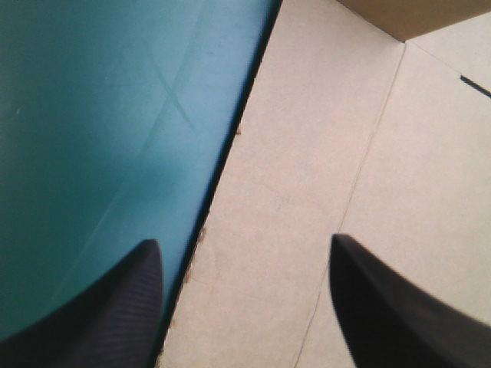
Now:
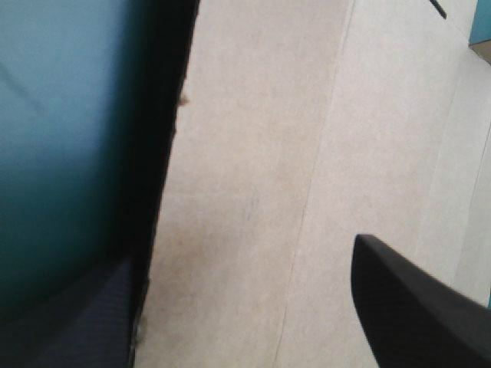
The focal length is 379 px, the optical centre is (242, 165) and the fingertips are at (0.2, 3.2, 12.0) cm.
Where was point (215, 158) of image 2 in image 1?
[256, 165]
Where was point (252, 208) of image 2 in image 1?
[282, 203]
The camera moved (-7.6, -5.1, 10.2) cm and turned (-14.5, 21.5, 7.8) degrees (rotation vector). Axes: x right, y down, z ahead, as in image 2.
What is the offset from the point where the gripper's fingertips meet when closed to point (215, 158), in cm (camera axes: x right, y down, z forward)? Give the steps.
In image 1: (256, 165)
Lens distortion: small
Corrected for the turn = (256, 165) rotated by (14.5, -21.5, -7.8) degrees = (99, 71)
Shift in x = 99 - 215 = -116 px
Pixels from centre = 99 - 242 = -143 px
Depth = (focal length · move right - pixels from centre · move ahead) / shift = (379 · (-7.6) - (-143) · 10.2) / (-116) = (-2880.4 - (-1458.6)) / (-116) = -1421.8 / (-116) = 12.3 cm
Right of the camera = (x - centre x) · depth / focal length = (215 - 242) · 12.3 / 379 = -0.9 cm
Down from the camera = (y - centre y) · depth / focal length = (158 - 165) · 12.3 / 379 = -0.2 cm
Offset = (right, down, depth) - fingertips = (-0.9, -0.2, 12.3) - (0.2, 3.2, 12.0) = (-1.1, -3.4, 0.3) cm
Between the fingers? no
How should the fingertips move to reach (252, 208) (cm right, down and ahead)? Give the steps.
In image 1: (282, 203)
Lens distortion: small
Corrected for the turn = (282, 203) rotated by (14.5, -21.5, -7.8) degrees = (135, 109)
Shift in x = 135 - 252 = -117 px
Pixels from centre = 135 - 242 = -107 px
Depth = (focal length · move right - pixels from centre · move ahead) / shift = (379 · (-7.6) - (-107) · 10.2) / (-117) = (-2880.4 - (-1091.4)) / (-117) = -1789 / (-117) = 15.3 cm
Right of the camera = (x - centre x) · depth / focal length = (252 - 242) · 15.3 / 379 = 0.4 cm
Down from the camera = (y - centre y) · depth / focal length = (208 - 165) · 15.3 / 379 = 1.7 cm
Offset = (right, down, depth) - fingertips = (0.4, 1.7, 15.3) - (0.2, 3.2, 12.0) = (0.2, -1.5, 3.3) cm
Between the fingers? no
